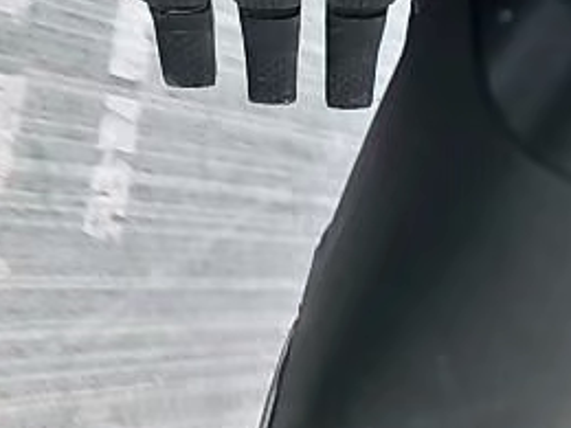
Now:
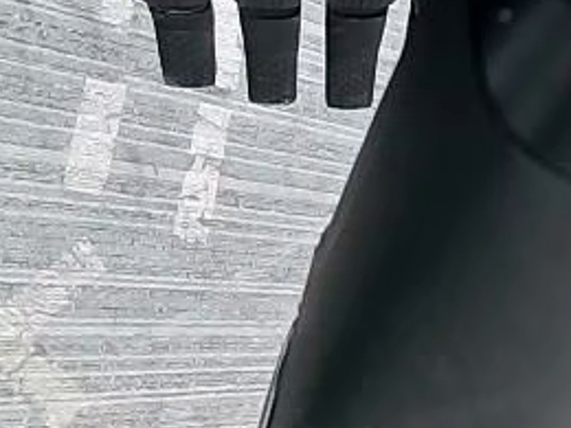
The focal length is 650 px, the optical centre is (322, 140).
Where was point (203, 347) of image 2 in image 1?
[119, 347]
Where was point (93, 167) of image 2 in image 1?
out of view
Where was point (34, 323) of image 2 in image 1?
out of view
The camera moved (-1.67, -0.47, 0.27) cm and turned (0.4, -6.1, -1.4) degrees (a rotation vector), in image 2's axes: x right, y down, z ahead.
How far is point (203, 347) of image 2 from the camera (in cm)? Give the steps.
In image 1: (119, 347)
Lens distortion: small
Corrected for the turn = (119, 347) rotated by (-0.4, 6.1, 1.4) degrees = (188, 342)
Disparity in x = 188 - 203 = -15 px
Pixels from centre = 188 - 322 = -134 px
Depth = (focal length * move right - pixels from centre * move ahead) / disparity = (650 * (-1.67) - (-134) * 0.27) / (-15) = (-1085.5 - (-36.18)) / (-15) = -1049.32 / (-15) = 70.0 cm
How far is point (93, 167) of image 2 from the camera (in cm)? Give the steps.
In image 1: out of view, so can't triangulate
Depth by eye ~ 63.6 cm
